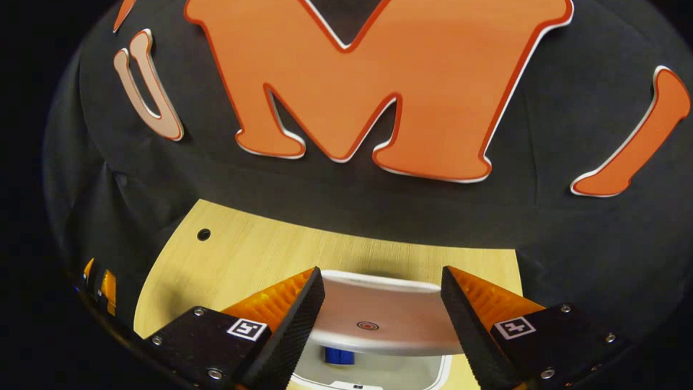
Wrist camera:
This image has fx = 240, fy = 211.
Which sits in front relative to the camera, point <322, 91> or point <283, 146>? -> Of point <322, 91> and point <283, 146>, the camera is closer to point <322, 91>.
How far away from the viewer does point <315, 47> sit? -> From where the picture was taken, point <315, 47> is about 157 millimetres away.
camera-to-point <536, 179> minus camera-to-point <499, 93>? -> Point <536, 179> sits deeper in the scene than point <499, 93>, by 85 millimetres.
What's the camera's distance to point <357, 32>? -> From the lens, point <357, 32> is about 137 millimetres away.
